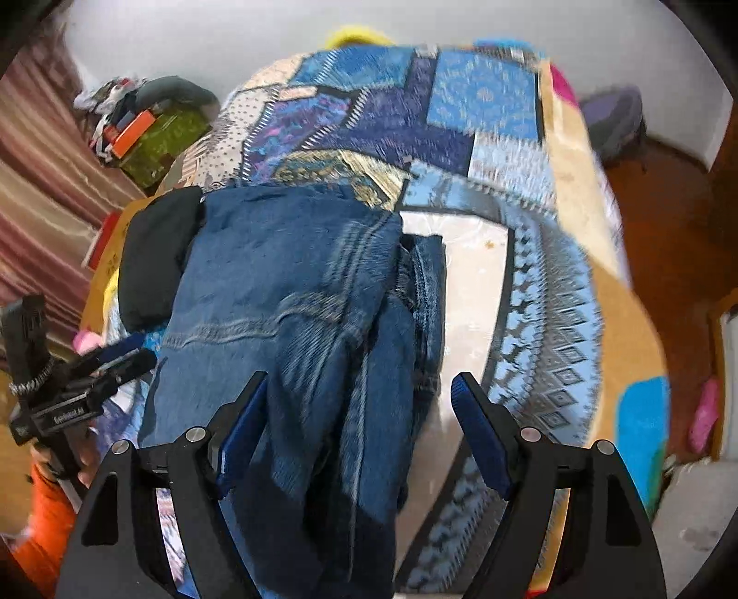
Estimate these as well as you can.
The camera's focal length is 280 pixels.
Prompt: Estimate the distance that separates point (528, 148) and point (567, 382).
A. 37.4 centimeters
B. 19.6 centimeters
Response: A

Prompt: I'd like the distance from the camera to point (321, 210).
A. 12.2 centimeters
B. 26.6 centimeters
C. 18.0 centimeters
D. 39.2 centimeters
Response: C

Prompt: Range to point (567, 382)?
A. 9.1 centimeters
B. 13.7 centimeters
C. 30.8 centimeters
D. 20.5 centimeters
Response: B

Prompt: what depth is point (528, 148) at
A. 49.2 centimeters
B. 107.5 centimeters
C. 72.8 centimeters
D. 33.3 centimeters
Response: D

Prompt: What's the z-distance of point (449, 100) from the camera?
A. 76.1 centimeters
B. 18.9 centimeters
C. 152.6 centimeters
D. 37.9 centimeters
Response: D

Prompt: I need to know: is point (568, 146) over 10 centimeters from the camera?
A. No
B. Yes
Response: B

